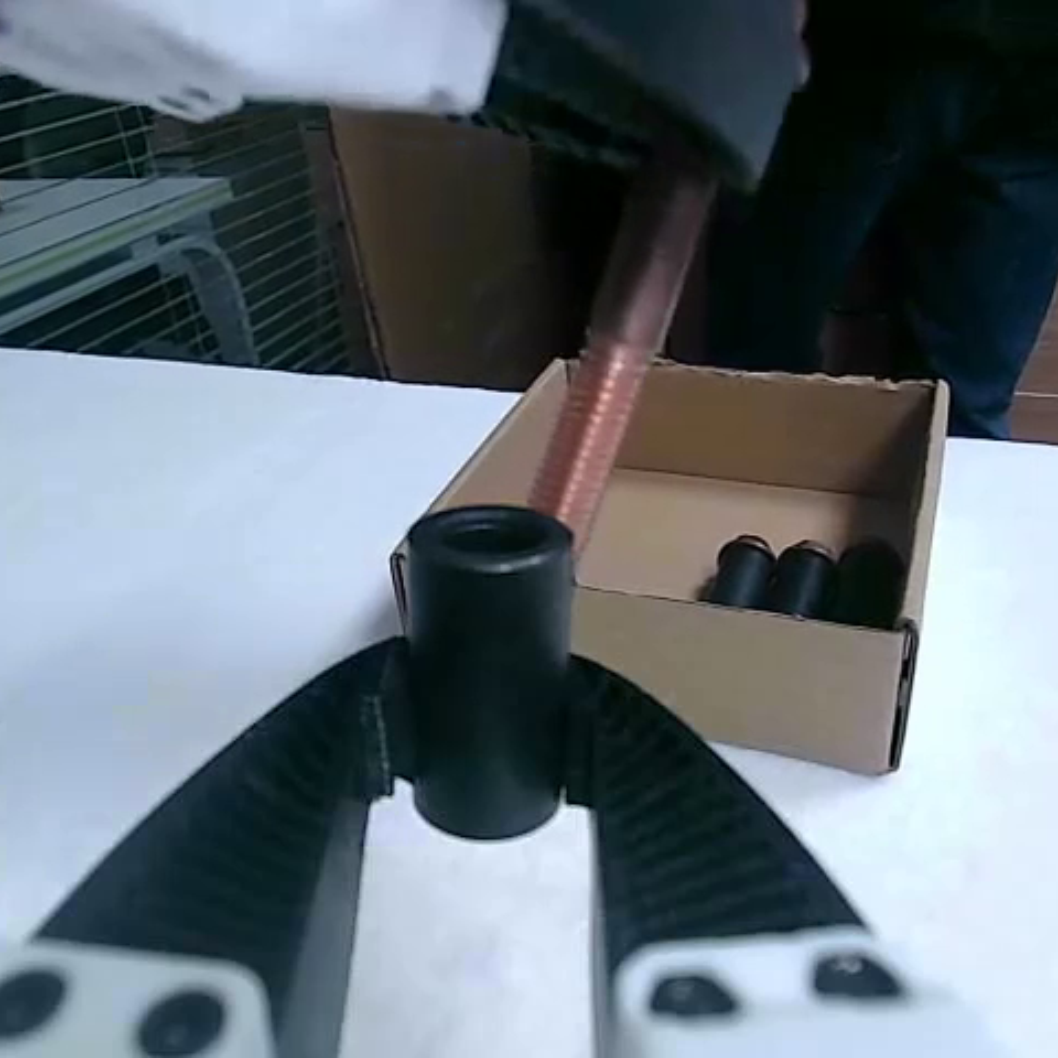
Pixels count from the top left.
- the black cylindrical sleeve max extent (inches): 1.7
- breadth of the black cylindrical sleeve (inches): 0.8
